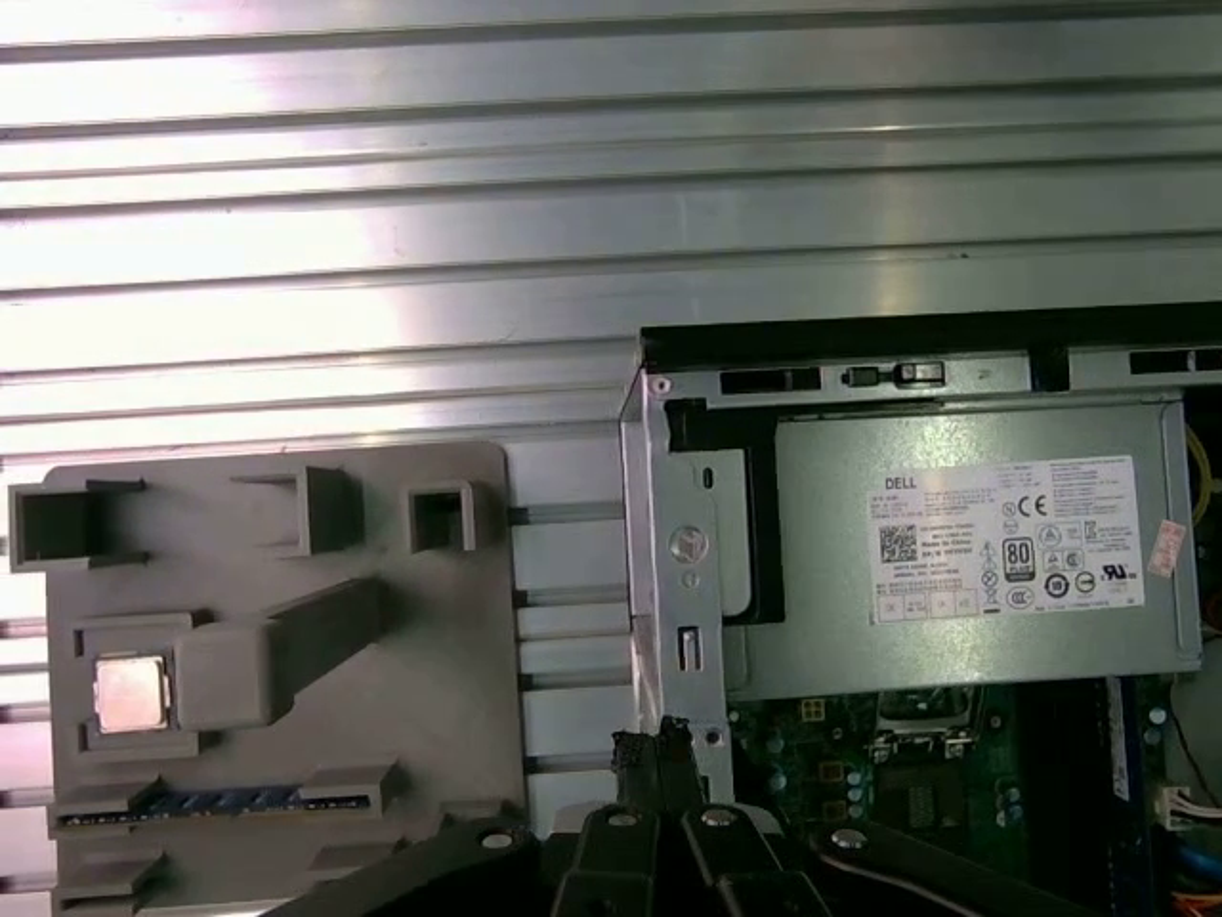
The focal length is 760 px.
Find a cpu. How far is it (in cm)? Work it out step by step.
Location: (132, 694)
Edges: (132, 654), (132, 730)
Apparent size = 730 - 654 = 76 px
Physical size ≈ 3.5 cm
Distance from the camera = focal length * physical size / apparent size = 760 * 3.5 / 76 = 35.0 cm
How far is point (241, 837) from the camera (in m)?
0.352
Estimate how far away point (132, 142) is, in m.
0.371
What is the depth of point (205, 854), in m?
0.352
